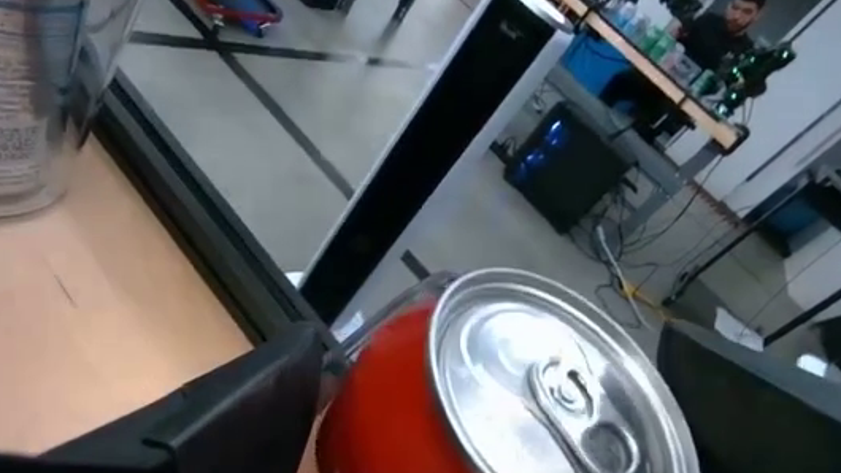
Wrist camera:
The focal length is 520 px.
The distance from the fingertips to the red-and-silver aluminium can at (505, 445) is 4 centimetres.
